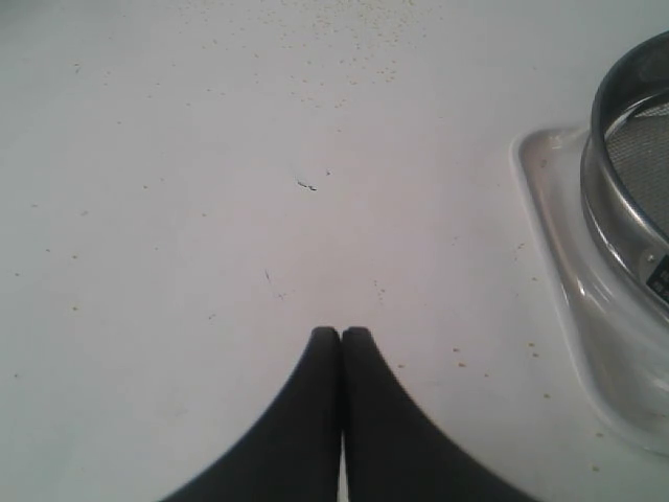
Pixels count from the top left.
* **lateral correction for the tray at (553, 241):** right
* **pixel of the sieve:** (627, 198)
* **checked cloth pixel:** not visible
